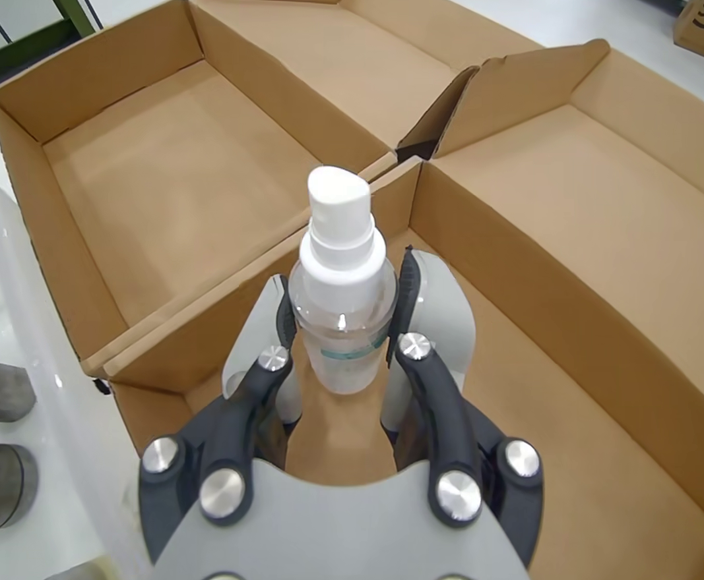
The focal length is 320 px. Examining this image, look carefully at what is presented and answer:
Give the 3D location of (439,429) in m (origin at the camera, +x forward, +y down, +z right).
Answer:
(0.071, 0.031, 0.019)

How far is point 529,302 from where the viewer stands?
0.19m

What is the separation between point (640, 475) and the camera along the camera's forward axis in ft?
0.58

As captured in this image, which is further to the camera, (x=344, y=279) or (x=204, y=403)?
(x=204, y=403)

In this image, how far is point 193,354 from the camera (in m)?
0.18

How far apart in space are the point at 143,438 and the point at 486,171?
9.20 inches

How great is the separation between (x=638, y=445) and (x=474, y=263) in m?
0.15

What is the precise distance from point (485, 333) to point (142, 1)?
2661 millimetres

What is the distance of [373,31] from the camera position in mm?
346

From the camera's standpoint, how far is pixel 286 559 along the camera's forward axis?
0.168 ft

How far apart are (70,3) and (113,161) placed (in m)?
0.57

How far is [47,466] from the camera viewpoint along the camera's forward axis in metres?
0.19

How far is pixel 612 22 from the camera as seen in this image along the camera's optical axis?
4.766 feet

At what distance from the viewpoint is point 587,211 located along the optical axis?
0.19 metres

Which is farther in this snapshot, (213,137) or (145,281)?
(213,137)

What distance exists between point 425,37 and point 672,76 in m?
1.82

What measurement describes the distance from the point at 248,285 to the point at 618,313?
189 mm

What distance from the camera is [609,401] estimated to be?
0.18m

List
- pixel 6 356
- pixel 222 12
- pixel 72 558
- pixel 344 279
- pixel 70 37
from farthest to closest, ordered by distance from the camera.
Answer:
pixel 70 37
pixel 222 12
pixel 6 356
pixel 72 558
pixel 344 279

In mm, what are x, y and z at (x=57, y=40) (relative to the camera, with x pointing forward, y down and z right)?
(753, -676, -802)

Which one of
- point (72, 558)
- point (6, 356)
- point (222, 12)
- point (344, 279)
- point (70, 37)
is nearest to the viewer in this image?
point (344, 279)

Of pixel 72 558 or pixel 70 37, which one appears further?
pixel 70 37

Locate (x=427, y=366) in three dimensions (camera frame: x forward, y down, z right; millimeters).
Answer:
(84, 20, 20)
